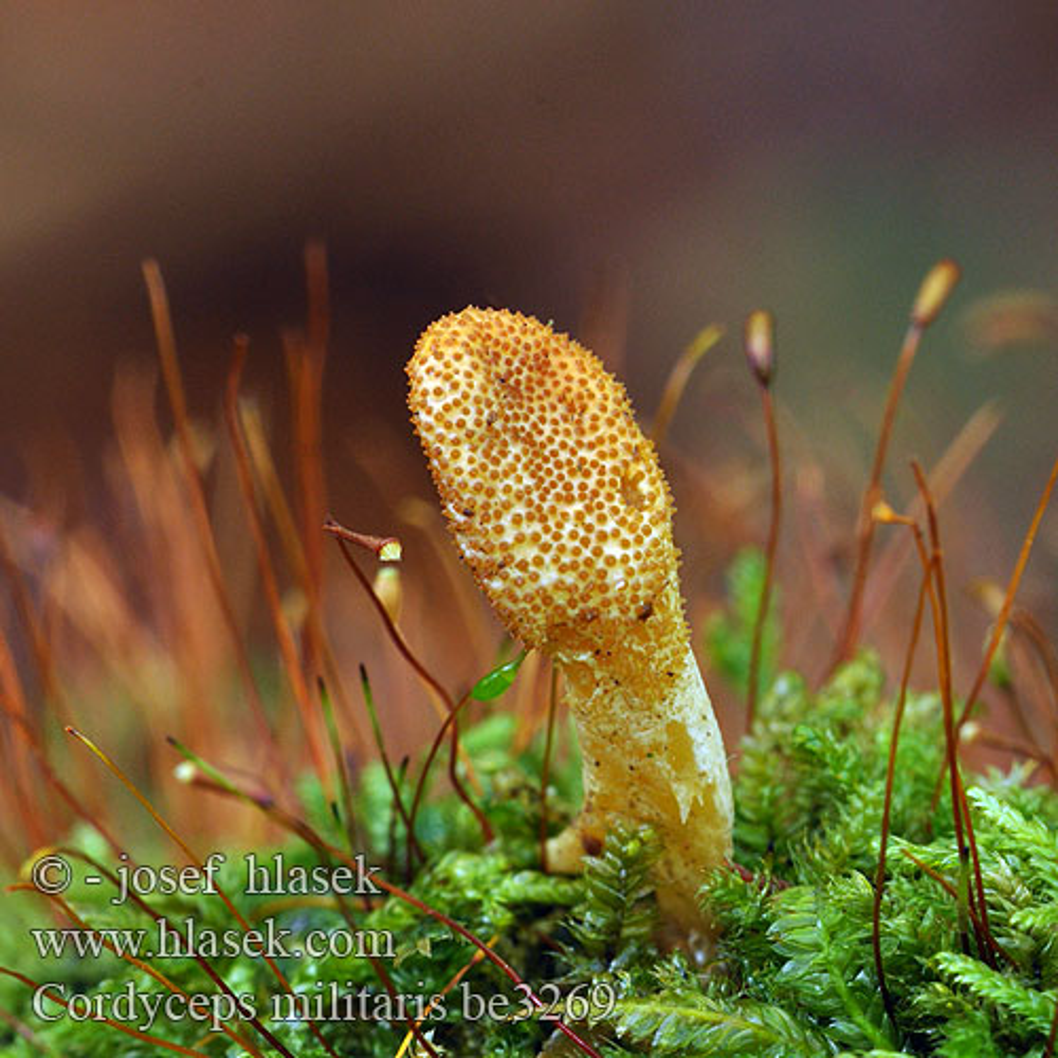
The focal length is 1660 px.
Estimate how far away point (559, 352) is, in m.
0.054
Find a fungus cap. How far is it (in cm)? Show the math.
Pixel: (540, 477)
Endpoints: (464, 312), (616, 625)
Size in the image = √((616 - 464)² + (625 - 312)²) = 348 px
Actual size ≈ 1.1 cm
Distance from the camera = focal length · actual size / size in the image = 1660 · 1.1 / 348 = 5.2 cm
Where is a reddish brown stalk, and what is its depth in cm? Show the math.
Pixel: (199, 506)
Endpoints: (144, 265), (288, 786)
Size in the image = √((288 - 144)² + (786 - 265)²) = 541 px
Actual size ≈ 2.4 cm
Distance from the camera = focal length · actual size / size in the image = 1660 · 2.4 / 541 = 7.4 cm
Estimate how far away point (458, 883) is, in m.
0.063
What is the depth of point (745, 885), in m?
0.057
